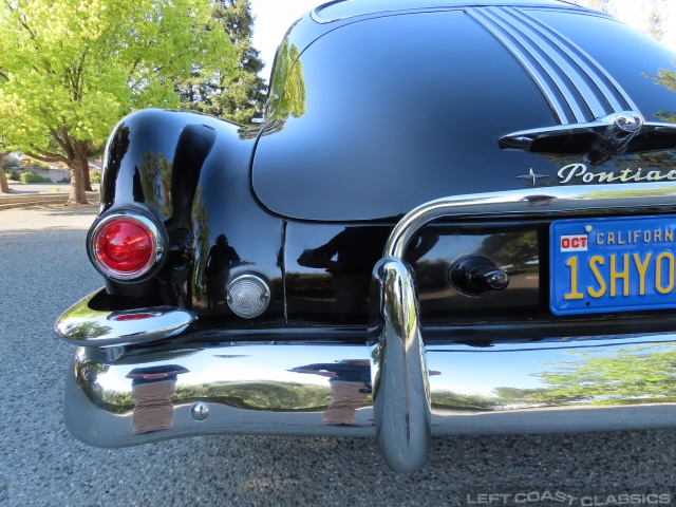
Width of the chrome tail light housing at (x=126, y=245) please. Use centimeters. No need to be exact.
13 cm

